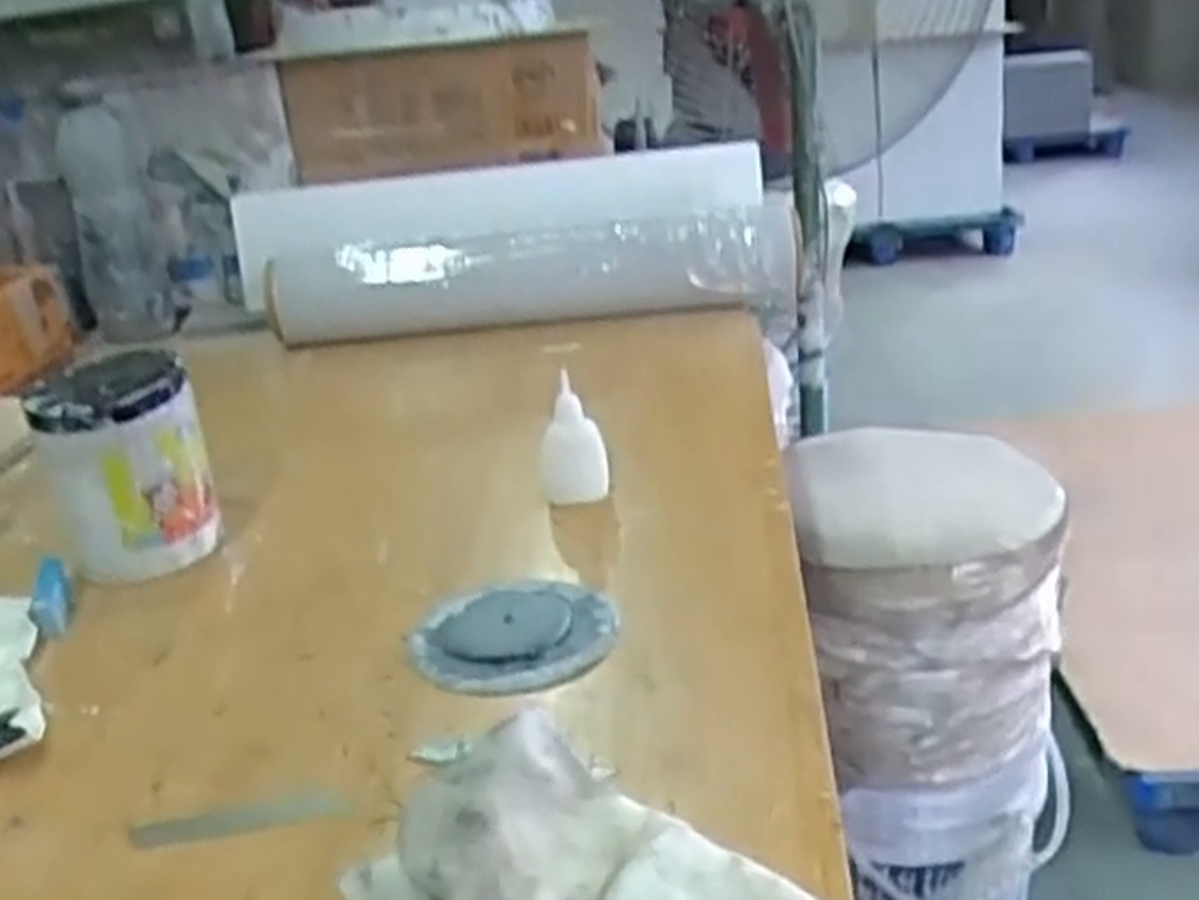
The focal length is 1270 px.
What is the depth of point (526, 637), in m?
0.713
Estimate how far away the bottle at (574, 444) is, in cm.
85.6
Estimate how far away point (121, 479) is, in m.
0.790
